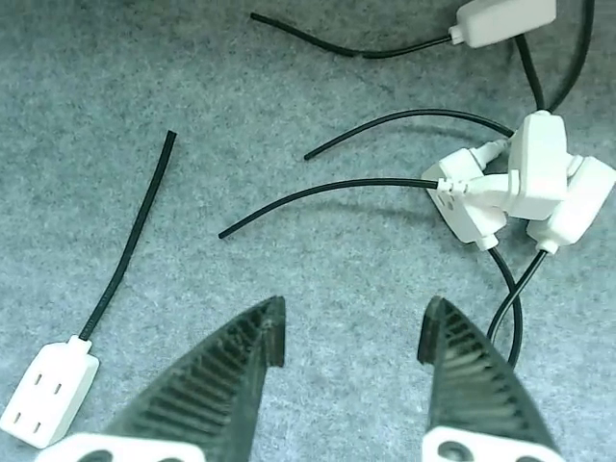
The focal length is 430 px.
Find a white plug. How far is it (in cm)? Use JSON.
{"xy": [50, 394], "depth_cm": 23.6}
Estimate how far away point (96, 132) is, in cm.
27.3
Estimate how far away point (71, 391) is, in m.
0.237
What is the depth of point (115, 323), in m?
0.256
